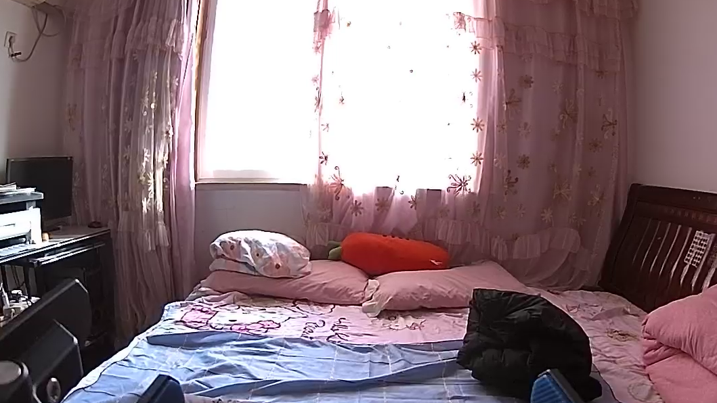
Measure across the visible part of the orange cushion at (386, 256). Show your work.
Physical span: about 48.5 cm
Endpoints: (341, 249), (448, 266)
Span in pixels = sqrt((448 - 341)^2 + (266 - 249)^2) = 108 px
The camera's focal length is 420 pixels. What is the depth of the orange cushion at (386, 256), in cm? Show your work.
Distance from the camera = focal length * physical span / span in pixels = 420 * 48.5 / 108 = 188.6 cm
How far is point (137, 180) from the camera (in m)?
1.779
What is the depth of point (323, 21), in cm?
169.6
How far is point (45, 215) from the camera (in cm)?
174.0
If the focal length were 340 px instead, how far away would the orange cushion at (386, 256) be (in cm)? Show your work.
Distance from the camera = focal length * physical span / span in pixels = 340 * 48.5 / 108 = 152.7 cm
